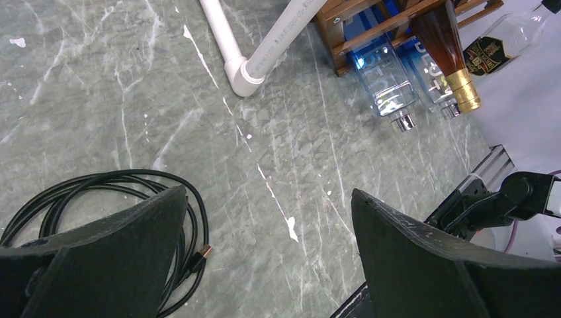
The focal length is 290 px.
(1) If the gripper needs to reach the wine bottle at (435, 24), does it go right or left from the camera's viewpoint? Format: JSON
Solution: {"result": "right"}
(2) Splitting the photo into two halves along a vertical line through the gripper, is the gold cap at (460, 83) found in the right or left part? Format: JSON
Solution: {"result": "right"}
